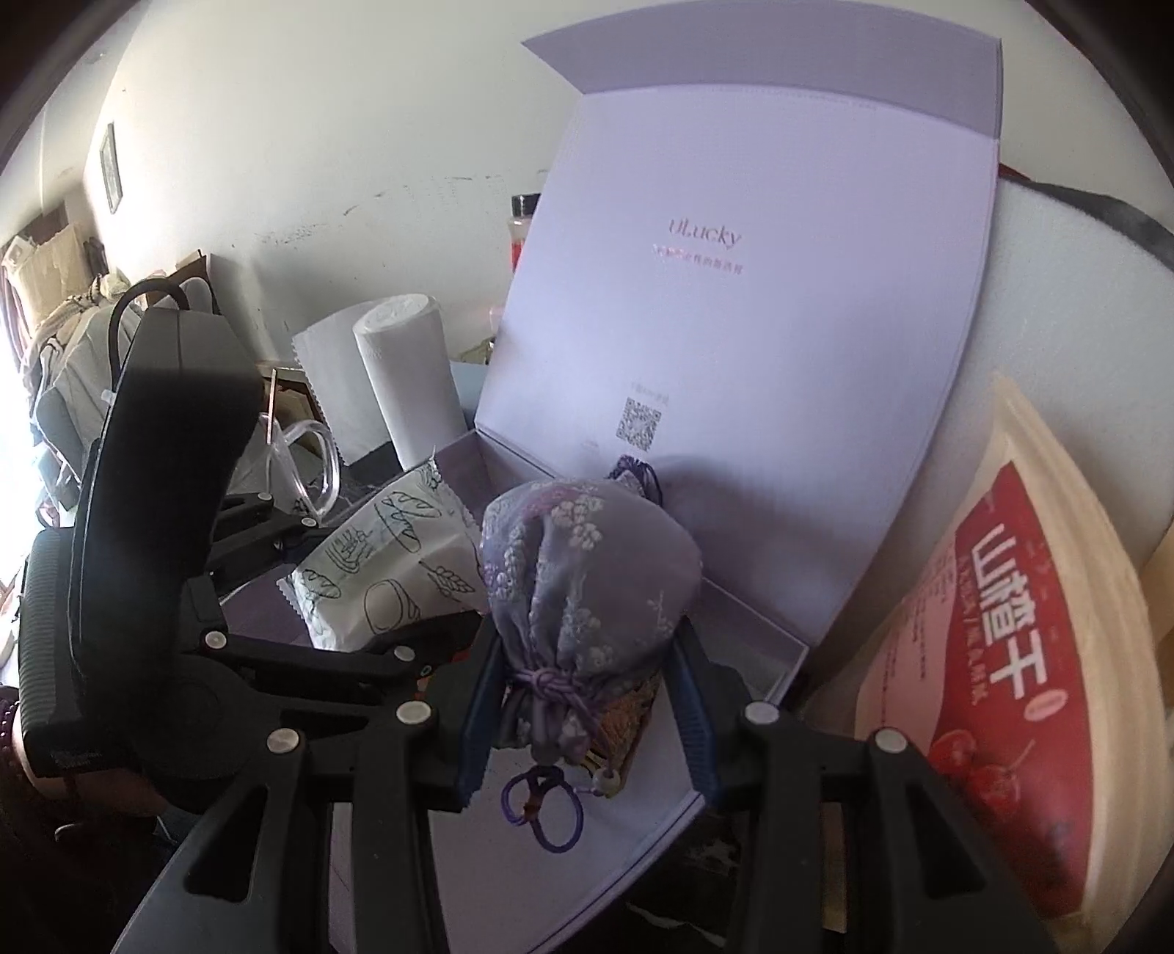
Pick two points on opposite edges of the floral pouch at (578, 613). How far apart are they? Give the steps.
Physical size ≈ 5.1 cm
Endpoints: (502, 637), (702, 576)
Apparent size = √((702 − 502)² + (637 − 576)²) = 209 px
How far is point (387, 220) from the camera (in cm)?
43.4
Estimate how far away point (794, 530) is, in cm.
15.6
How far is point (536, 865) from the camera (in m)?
0.146
